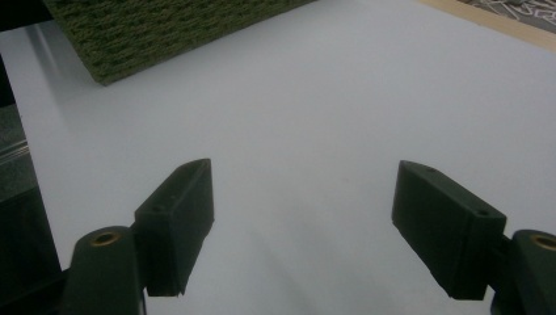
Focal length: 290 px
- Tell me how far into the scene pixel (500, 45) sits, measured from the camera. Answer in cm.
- 33.2 centimeters.
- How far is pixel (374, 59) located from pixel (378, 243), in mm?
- It comes to 219 millimeters.
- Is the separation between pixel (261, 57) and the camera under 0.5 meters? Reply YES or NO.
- YES
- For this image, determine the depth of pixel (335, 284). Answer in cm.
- It's about 17.6 centimeters away.
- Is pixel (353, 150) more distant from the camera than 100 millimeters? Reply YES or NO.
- YES
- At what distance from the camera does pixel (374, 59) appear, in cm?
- 32.3 centimeters or so.
